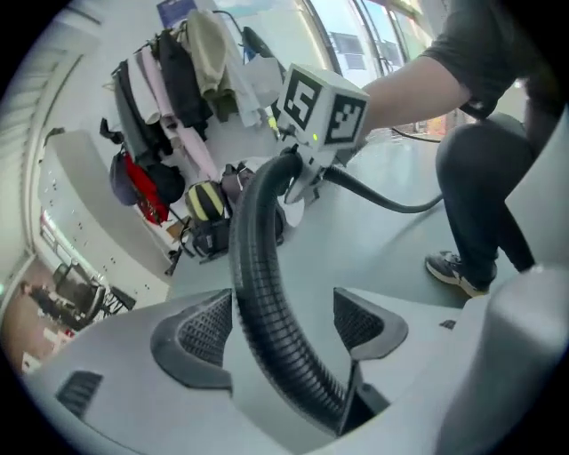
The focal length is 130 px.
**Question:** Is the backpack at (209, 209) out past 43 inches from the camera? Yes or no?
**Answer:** No.

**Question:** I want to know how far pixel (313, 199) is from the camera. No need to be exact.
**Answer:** 36 inches.

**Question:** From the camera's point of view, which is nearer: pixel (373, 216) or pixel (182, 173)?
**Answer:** Pixel (373, 216).

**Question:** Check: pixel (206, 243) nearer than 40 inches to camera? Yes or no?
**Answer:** Yes.

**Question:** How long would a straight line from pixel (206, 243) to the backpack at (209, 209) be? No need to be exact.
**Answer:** 7 inches.

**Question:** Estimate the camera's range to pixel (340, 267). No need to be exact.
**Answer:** 19 inches.

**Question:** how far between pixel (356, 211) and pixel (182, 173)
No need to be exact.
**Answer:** 49 inches.

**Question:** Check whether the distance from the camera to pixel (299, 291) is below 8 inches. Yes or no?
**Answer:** No.

